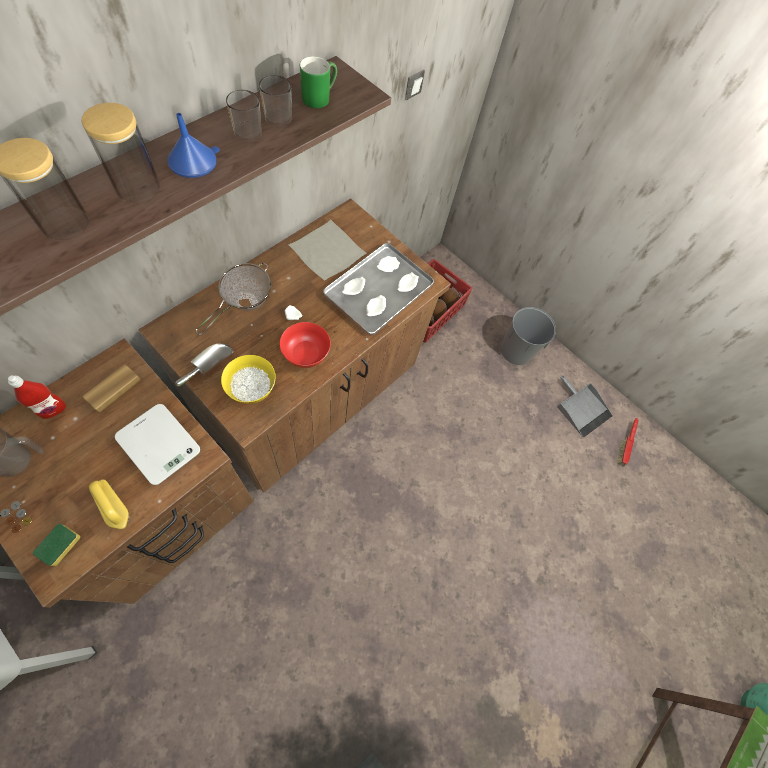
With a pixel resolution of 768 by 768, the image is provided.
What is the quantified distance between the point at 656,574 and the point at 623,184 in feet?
6.014

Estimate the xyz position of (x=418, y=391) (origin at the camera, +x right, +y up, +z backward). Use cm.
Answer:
(19.0, -4.1, -264.4)

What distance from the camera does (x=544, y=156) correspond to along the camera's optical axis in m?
2.217

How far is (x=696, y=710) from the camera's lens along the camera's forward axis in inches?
83.28

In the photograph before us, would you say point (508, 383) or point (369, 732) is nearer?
point (369, 732)

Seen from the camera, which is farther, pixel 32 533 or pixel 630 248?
pixel 630 248

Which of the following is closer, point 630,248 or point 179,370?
point 179,370

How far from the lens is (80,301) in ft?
4.608

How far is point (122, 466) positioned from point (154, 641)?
100.7cm

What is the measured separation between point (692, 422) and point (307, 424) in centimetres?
203.0

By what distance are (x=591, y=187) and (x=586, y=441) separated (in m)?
1.296

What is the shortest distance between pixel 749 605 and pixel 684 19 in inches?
99.26

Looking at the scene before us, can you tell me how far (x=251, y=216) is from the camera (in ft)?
5.498

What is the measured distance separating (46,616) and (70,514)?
0.999 meters

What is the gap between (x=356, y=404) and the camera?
2.255 meters

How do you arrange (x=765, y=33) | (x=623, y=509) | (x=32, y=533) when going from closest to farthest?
(x=32, y=533) < (x=765, y=33) < (x=623, y=509)

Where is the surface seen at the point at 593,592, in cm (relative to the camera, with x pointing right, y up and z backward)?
(99.5, -99.1, -228.4)

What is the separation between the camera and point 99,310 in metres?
1.479

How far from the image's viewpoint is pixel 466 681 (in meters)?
2.067

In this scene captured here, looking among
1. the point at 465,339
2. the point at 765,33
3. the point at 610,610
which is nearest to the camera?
the point at 765,33

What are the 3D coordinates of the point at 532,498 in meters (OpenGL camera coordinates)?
(0.757, -0.584, -2.451)

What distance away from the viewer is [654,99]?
5.771ft

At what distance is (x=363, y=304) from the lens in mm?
1800
